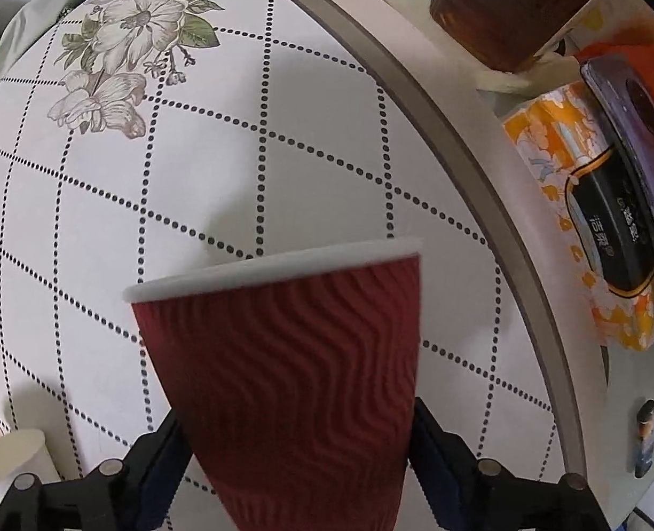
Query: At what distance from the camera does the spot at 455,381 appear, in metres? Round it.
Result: 0.14 m.
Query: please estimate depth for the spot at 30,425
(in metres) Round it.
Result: 0.12 m.
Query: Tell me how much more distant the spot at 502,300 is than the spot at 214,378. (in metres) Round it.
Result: 0.08 m.
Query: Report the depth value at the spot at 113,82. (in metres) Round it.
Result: 0.14 m.
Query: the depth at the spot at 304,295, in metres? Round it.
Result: 0.06 m.
